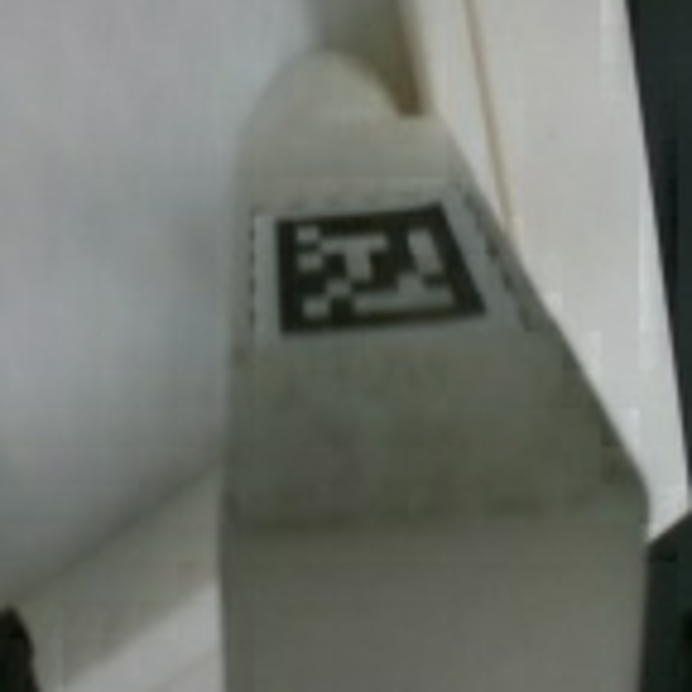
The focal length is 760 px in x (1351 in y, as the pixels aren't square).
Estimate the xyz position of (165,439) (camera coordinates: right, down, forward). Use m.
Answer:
(-0.036, 0.010, 0.149)

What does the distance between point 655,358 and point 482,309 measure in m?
0.064

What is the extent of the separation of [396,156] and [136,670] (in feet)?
0.223

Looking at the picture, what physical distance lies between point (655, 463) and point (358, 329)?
0.079 meters

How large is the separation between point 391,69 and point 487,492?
0.283 feet

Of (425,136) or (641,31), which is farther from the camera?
(641,31)

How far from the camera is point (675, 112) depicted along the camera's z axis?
0.147 m

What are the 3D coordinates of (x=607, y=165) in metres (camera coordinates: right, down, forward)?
(0.040, -0.016, 0.120)

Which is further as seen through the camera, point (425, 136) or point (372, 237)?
point (425, 136)

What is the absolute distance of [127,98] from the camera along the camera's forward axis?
133mm

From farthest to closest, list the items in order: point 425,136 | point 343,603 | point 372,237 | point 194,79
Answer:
1. point 194,79
2. point 425,136
3. point 372,237
4. point 343,603

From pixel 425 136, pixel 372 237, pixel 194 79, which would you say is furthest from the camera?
pixel 194 79

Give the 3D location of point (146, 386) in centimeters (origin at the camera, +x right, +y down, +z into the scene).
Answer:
(-3.9, 0.4, 14.6)

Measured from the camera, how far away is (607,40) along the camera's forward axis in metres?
0.115

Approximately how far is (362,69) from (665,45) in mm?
58

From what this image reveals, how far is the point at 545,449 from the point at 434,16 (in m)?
0.059

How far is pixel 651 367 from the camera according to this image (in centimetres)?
12.9

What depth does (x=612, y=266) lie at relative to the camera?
12.4 cm

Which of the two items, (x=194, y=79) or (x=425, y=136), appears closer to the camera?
(x=425, y=136)

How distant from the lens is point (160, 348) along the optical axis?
0.144 metres

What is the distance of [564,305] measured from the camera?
0.124m

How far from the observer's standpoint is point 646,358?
0.420 ft

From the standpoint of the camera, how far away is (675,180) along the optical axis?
0.150 metres
